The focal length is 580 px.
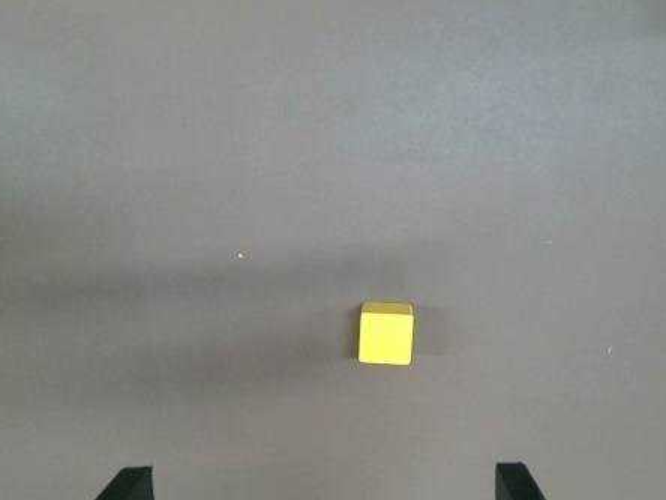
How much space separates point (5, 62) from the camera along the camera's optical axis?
59.9cm

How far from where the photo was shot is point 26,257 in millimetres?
623

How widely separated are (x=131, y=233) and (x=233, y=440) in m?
0.245

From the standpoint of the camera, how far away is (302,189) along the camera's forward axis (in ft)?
1.924

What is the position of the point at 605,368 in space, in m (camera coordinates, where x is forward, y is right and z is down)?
(0.578, 0.280, 0.122)

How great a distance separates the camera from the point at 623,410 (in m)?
0.582

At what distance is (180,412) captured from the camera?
24.76 inches

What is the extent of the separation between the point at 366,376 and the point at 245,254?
178mm

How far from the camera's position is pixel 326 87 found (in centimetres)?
57.2

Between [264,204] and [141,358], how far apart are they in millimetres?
212

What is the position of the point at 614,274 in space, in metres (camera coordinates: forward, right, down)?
(0.565, 0.282, 0.024)

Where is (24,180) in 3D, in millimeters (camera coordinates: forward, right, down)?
(613, -317, -71)

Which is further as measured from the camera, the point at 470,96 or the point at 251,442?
the point at 251,442

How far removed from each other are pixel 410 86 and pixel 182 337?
0.347m

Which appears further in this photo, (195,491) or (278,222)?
(195,491)

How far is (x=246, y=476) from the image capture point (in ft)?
2.071

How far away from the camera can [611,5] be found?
0.535 meters

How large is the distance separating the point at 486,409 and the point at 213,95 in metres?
0.424

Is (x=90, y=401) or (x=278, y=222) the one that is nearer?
(x=278, y=222)

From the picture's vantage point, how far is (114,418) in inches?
25.08

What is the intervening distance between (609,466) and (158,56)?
0.625 meters
